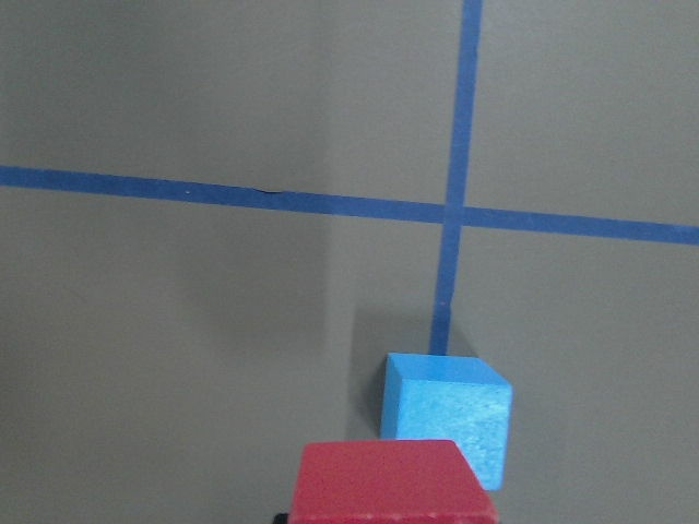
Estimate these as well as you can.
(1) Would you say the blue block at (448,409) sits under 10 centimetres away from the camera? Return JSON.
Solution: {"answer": false}
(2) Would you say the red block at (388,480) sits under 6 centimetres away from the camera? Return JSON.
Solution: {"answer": false}
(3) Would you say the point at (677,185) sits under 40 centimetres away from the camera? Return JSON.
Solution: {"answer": true}
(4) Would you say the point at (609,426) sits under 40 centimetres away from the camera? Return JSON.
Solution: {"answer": true}
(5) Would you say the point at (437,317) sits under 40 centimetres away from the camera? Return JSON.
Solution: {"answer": true}
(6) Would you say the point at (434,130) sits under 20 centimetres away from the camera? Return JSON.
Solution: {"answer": false}
